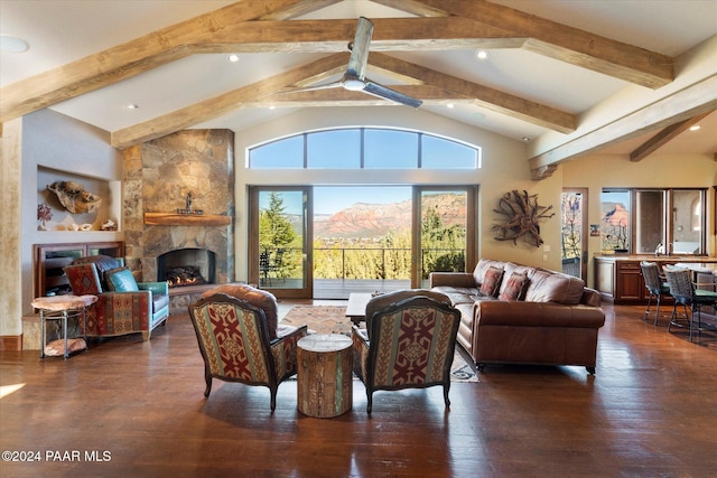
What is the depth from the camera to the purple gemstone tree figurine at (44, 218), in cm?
458.6
